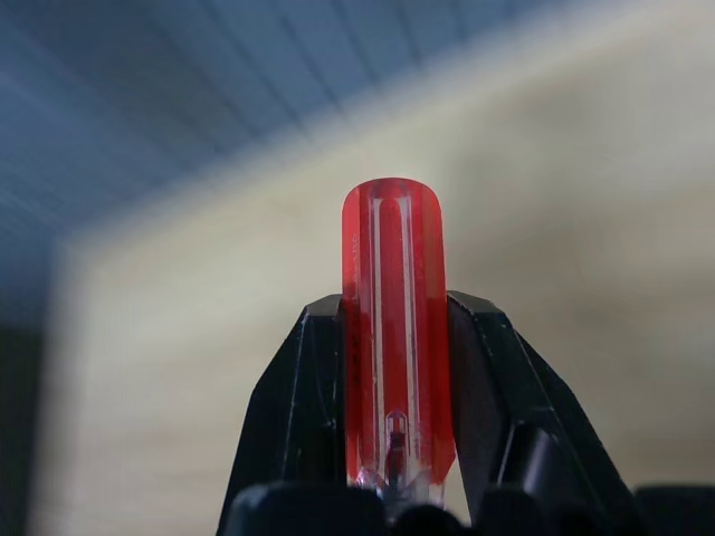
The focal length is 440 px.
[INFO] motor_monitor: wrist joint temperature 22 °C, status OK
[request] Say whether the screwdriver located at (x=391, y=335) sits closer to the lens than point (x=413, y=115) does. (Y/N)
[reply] Y.
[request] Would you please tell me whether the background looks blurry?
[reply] Yes, the background looks blurry.
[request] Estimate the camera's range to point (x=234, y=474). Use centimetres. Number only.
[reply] 6.1
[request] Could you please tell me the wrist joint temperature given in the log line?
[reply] 22 °C
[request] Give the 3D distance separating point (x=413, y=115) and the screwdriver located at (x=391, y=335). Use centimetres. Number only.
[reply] 15.4
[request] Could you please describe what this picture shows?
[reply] A red, see-through screwdriver handle is held between two black gripper jaws, in front of a blurry pale surface with a blue area beyond it.
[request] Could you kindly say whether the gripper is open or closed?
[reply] Closed on an object.
